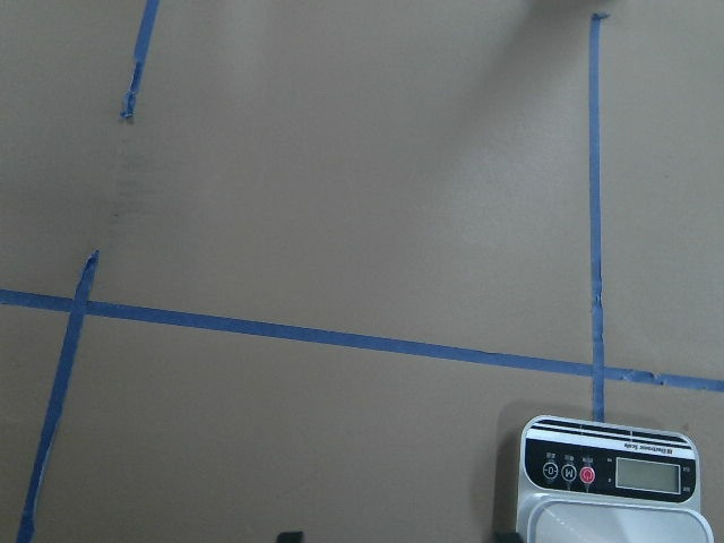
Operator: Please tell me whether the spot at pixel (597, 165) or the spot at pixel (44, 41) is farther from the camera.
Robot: the spot at pixel (597, 165)
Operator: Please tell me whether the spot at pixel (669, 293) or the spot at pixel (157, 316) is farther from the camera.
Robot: the spot at pixel (669, 293)
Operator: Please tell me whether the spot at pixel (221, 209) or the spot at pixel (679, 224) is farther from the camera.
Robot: the spot at pixel (679, 224)
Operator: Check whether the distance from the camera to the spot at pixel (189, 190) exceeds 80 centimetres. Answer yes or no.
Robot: no
